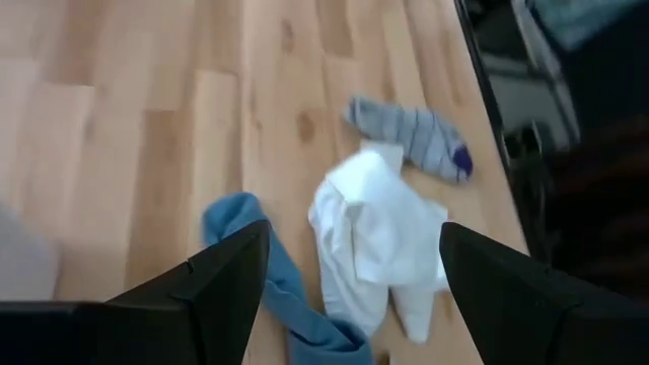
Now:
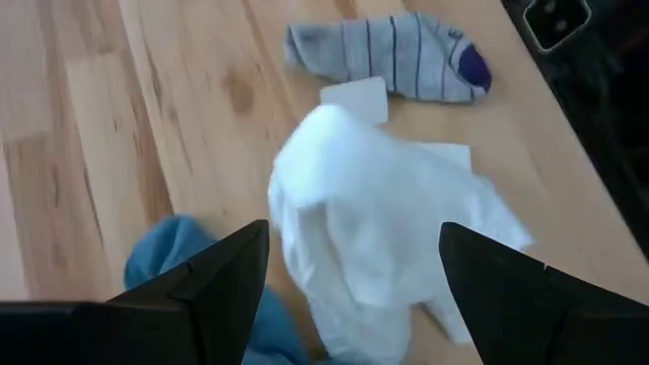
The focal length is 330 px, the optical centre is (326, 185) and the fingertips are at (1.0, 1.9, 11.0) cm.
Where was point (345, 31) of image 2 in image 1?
[386, 110]
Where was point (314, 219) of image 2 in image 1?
[350, 215]
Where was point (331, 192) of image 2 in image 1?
[367, 200]
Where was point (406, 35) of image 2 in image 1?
[424, 125]
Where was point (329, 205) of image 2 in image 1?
[364, 208]
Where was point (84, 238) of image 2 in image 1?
[180, 188]
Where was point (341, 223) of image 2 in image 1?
[367, 221]
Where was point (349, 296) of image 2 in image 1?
[354, 272]
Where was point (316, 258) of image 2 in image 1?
[343, 239]
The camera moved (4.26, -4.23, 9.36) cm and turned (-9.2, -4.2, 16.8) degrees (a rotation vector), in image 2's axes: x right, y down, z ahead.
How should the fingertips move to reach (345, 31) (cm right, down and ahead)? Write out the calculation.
Match in image 1: (386, 110)
Lens distortion: small
Corrected for the turn = (386, 110) rotated by (9.2, 4.2, -16.8) degrees = (381, 32)
Shift in x = 381 - 345 = 36 px
Pixels from centre = 381 - 326 = 55 px
Depth = (focal length * move right - pixels from centre * move ahead) / shift = (330 * 4.26 - 55 * 9.36) / 36 = (1405.8 - 514.8) / 36 = 891 / 36 = 24.8 cm
Right of the camera = (x - centre x) * depth / focal length = (345 - 326) * 24.8 / 330 = 1.4 cm
Down from the camera = (y - centre y) * depth / focal length = (31 - 185) * 24.8 / 330 = -11.6 cm
Offset = (right, down, depth) - fingertips = (1.4, -11.6, 24.8) - (1.0, 1.9, 11.0) = (0.4, -13.5, 13.8) cm
Would closing now pinch that exact spot? no
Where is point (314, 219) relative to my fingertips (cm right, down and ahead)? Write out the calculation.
Match in image 1: (350, 215)
Lens distortion: small
Corrected for the turn = (350, 215) rotated by (9.2, 4.2, -16.8) degrees = (374, 151)
Shift in y = 151 - 219 = -68 px
Pixels from centre = 151 - 185 = -34 px
Depth = (focal length * move down - pixels from centre * move ahead) / shift = (330 * (-4.23) - (-34) * 9.36) / (-68) = (-1395.9 - (-318.24)) / (-68) = -1077.66 / (-68) = 15.8 cm
Right of the camera = (x - centre x) * depth / focal length = (314 - 326) * 15.8 / 330 = -0.6 cm
Down from the camera = (y - centre y) * depth / focal length = (219 - 185) * 15.8 / 330 = 1.6 cm
Offset = (right, down, depth) - fingertips = (-0.6, 1.6, 15.8) - (1.0, 1.9, 11.0) = (-1.6, -0.3, 4.8) cm
Would closing now pinch that exact spot? no
